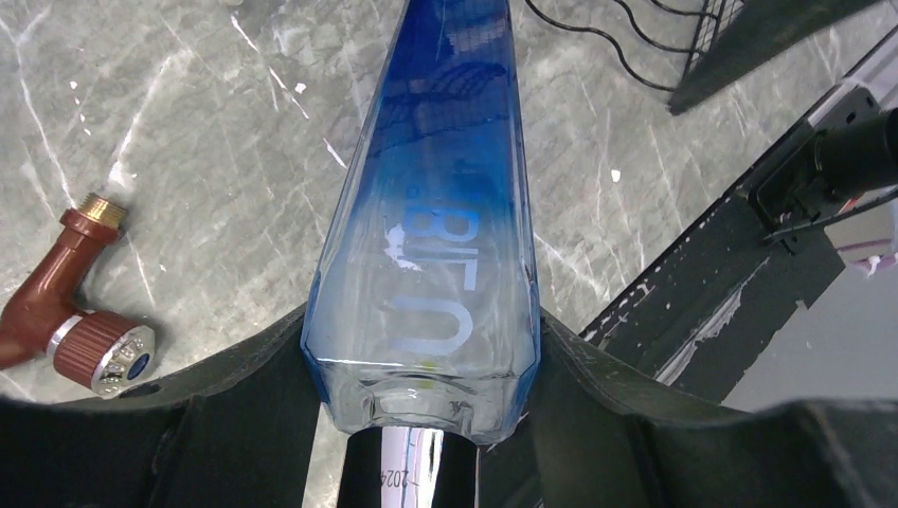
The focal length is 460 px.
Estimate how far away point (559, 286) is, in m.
0.34
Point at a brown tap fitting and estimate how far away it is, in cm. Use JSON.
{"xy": [97, 344], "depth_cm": 22.5}
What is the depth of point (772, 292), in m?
0.39
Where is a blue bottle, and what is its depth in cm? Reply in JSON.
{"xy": [421, 327], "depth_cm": 11.5}
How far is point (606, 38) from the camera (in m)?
0.38
